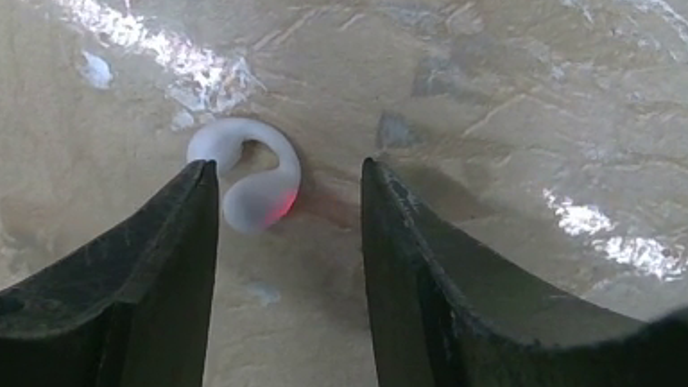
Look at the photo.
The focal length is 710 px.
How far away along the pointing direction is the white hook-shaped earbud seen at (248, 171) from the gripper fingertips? Around 1.4 centimeters
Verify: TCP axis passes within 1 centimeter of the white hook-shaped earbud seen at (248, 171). No
